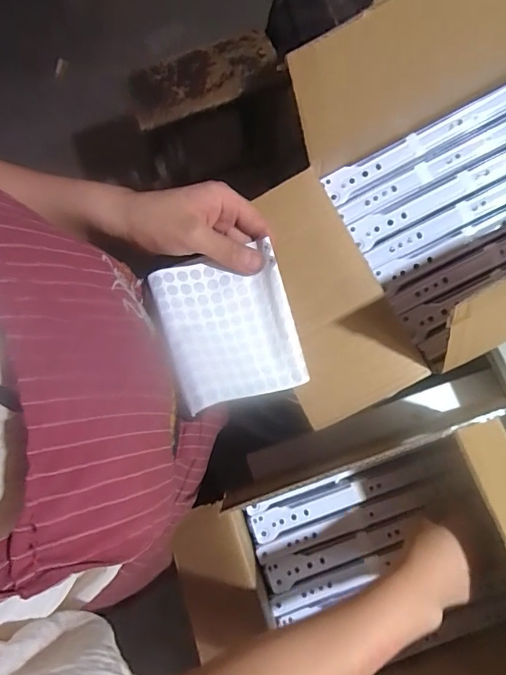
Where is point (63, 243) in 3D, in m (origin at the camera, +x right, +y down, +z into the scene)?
(-0.126, -0.062, 0.299)

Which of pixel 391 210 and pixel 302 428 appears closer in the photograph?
pixel 391 210

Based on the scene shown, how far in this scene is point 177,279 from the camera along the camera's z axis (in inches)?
15.00

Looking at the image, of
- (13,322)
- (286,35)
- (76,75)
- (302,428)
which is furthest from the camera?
(76,75)

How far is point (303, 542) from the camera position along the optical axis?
545 mm

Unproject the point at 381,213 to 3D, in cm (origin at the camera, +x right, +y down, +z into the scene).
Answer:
(14.1, -13.6, 49.4)

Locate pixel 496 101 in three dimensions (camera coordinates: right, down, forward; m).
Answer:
(0.261, -0.253, 0.482)

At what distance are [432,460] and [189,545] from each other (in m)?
0.306

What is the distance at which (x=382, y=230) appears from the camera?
1.622 ft

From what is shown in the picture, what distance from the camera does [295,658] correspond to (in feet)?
1.165

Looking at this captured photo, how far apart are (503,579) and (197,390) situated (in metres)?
0.451

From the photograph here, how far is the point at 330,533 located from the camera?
0.549 metres

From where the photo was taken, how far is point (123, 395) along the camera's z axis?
0.901ft

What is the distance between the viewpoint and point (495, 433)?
0.493m

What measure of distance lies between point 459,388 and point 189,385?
1.507 feet

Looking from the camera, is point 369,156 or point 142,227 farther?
point 369,156

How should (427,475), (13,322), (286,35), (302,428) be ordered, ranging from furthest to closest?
(286,35)
(302,428)
(427,475)
(13,322)

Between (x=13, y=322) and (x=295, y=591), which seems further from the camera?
(x=295, y=591)

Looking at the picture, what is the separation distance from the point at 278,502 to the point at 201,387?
28.7 centimetres

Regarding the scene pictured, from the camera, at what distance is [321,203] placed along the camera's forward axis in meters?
0.447

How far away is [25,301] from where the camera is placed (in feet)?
0.762

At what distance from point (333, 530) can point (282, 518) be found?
64mm

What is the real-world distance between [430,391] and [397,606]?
316mm
